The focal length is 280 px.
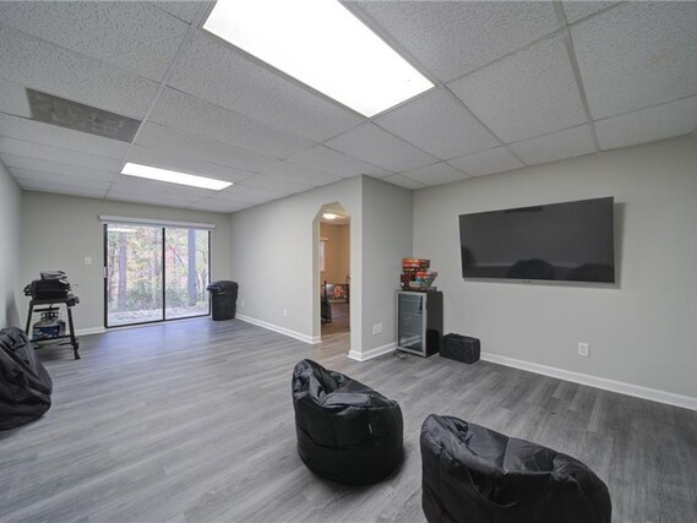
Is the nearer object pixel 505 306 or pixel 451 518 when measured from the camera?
pixel 451 518

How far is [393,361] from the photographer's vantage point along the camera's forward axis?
3.71m

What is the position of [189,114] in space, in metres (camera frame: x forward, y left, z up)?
(2.20, 1.21, 1.12)

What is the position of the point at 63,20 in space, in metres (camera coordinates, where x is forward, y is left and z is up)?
(1.33, 1.31, 1.11)

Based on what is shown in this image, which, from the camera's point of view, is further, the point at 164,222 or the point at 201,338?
the point at 164,222

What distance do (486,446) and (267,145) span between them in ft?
9.37

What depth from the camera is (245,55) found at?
157cm

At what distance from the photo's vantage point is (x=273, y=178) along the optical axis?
389cm

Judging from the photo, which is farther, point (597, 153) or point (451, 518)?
point (597, 153)

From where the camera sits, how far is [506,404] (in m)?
2.57

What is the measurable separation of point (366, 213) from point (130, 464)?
10.6 ft

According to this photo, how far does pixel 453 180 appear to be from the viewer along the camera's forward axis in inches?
155

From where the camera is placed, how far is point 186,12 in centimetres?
130

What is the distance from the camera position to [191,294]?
21.4 feet

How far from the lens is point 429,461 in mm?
1333

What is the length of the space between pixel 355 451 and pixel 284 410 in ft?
3.52

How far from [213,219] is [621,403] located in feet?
23.8

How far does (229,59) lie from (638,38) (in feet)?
6.97

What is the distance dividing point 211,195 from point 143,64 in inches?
136

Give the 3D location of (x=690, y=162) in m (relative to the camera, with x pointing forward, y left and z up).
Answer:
(2.47, -3.03, 0.88)

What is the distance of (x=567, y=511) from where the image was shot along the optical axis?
105cm

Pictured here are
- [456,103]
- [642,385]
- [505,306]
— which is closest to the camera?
[456,103]

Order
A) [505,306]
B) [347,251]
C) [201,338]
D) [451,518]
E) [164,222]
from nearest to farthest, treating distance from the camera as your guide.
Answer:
[451,518] → [505,306] → [201,338] → [164,222] → [347,251]
